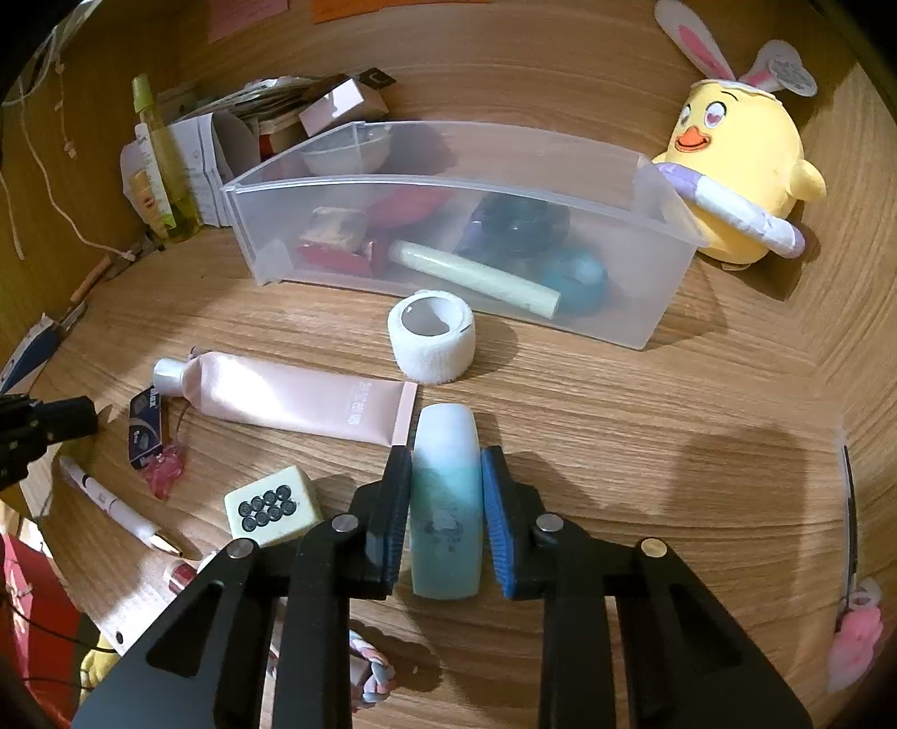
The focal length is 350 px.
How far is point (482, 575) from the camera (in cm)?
10.3
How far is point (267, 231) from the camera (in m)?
0.179
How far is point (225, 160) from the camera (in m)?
0.239
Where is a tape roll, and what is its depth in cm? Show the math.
Location: (431, 325)
Edges: (431, 291), (431, 383)
Size in the image = 383 - 291 = 92 px
True size ≈ 4.3 cm
Distance from the camera = focal length * true size / size in the image = 350 * 4.3 / 92 = 16.4 cm
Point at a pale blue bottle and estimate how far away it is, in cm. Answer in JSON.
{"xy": [447, 474], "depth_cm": 10.8}
